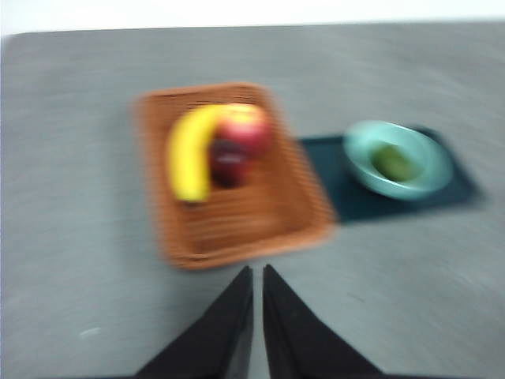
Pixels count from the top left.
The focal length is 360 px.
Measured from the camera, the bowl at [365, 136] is 534 millimetres away.
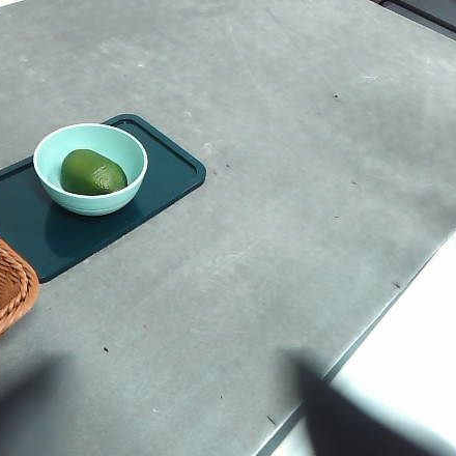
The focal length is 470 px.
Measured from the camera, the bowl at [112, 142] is 546 millimetres away.
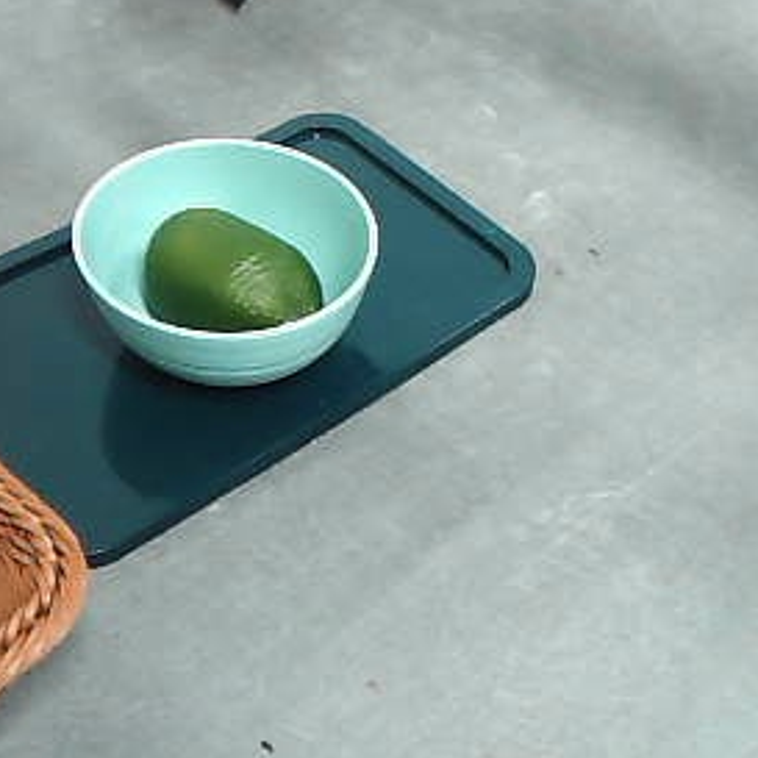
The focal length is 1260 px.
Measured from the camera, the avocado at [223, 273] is 508 millimetres away.
